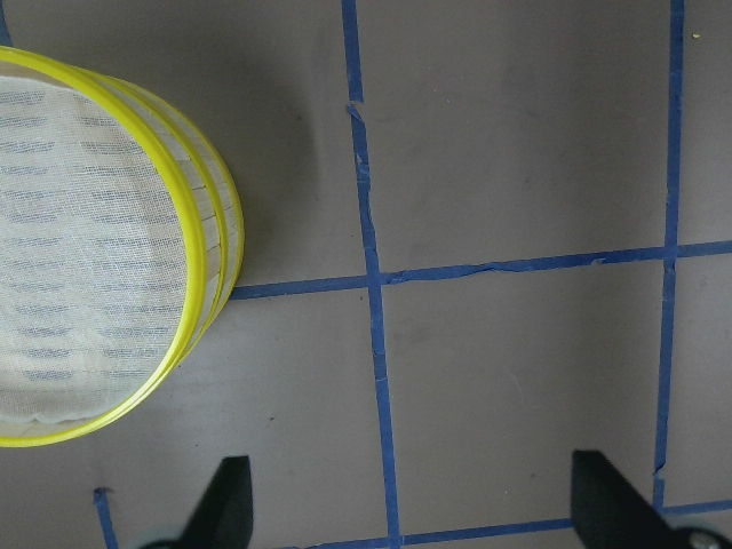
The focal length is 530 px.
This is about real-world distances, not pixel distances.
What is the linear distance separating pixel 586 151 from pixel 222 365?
32.7cm

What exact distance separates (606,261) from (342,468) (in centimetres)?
27.5

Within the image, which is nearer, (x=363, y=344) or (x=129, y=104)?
(x=129, y=104)

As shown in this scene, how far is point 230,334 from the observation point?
1.382ft

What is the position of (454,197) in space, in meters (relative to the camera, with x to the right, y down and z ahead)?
(0.065, -0.059, 0.403)

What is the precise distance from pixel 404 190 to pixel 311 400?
0.186m

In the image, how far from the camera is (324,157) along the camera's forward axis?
393mm

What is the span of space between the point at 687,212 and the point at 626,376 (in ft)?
0.463

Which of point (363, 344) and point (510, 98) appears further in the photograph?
point (363, 344)

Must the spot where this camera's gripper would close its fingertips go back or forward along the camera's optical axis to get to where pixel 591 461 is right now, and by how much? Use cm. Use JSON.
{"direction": "back", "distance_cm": 2.4}

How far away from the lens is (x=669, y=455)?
1.511ft

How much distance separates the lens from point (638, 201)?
40.9cm

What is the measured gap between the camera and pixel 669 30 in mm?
381

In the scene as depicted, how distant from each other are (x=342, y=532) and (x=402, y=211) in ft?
0.936

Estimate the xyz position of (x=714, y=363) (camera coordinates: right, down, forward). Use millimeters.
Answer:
(289, 74, 442)

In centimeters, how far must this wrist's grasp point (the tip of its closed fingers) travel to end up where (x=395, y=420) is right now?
29.1

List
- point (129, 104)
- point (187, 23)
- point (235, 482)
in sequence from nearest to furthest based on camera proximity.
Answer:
1. point (235, 482)
2. point (129, 104)
3. point (187, 23)

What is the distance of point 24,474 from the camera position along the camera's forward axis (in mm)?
442

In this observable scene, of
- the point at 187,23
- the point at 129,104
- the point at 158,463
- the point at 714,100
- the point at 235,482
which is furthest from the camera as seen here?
the point at 158,463

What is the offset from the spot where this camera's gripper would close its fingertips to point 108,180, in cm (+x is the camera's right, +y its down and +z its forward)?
(-16.1, -11.2, 14.4)

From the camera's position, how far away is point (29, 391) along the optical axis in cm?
33.7

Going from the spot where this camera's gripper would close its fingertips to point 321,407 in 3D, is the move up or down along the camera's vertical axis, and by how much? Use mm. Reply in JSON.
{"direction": "down", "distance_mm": 52}

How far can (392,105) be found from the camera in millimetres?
387

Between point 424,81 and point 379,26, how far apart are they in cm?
4.9

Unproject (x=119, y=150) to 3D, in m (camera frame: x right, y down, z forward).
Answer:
(-0.140, -0.070, 0.299)

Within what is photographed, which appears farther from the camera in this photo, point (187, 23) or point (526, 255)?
point (526, 255)

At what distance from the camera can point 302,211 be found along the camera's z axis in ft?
1.317
